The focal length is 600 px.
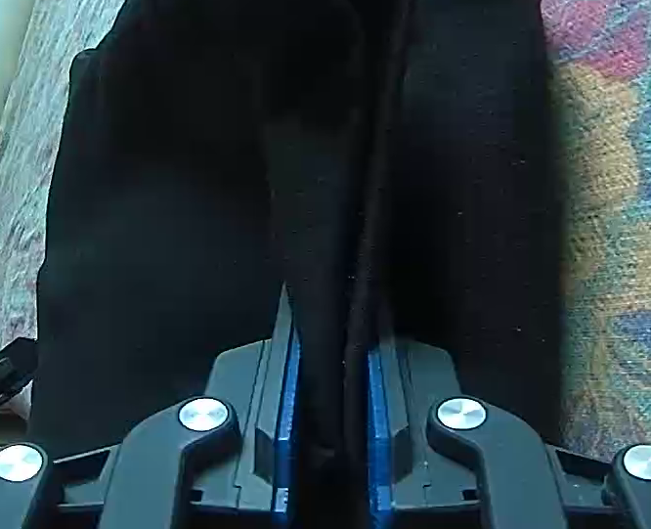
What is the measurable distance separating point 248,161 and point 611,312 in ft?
0.343

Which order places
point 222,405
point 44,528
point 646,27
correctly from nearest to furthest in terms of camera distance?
point 44,528, point 222,405, point 646,27

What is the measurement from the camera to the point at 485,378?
117 millimetres

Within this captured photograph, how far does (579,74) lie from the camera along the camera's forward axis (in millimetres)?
130

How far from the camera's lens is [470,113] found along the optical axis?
0.121 m

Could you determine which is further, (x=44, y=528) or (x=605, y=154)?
(x=605, y=154)

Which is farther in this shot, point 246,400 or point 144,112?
point 144,112

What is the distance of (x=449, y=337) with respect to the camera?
12.0cm

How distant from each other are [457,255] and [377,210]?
2.1 cm

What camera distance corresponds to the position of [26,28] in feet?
3.690

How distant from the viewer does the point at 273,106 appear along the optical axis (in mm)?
131

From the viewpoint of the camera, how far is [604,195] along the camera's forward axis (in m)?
0.122

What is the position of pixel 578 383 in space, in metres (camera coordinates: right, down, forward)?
(0.054, 0.028, 0.122)

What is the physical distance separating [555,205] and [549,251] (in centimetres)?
1.6

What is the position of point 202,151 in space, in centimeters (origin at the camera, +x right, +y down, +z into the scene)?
(-3.7, -3.4, 17.9)

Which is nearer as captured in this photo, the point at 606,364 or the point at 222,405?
the point at 222,405

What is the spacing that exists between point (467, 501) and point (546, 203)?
0.071 m

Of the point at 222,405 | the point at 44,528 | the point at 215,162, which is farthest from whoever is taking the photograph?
the point at 215,162

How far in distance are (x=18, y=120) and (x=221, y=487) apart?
1057mm

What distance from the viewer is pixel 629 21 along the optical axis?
0.118 meters

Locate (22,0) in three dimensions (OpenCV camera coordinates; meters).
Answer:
(-0.679, -0.553, 1.118)

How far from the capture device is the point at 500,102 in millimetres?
121

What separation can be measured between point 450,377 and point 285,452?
3.0 centimetres
